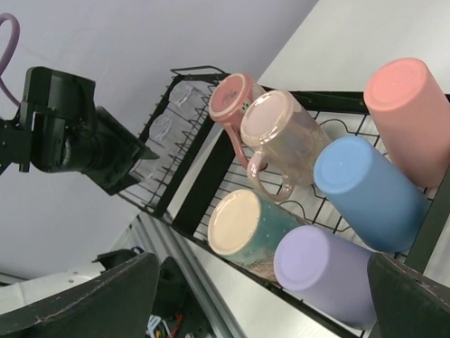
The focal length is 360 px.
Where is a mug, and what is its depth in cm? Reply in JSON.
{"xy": [285, 137], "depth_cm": 43.4}
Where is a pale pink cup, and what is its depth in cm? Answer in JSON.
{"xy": [420, 128], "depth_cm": 32.8}
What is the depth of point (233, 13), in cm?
72.6
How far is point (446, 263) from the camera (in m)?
0.379
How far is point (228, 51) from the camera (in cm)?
76.1
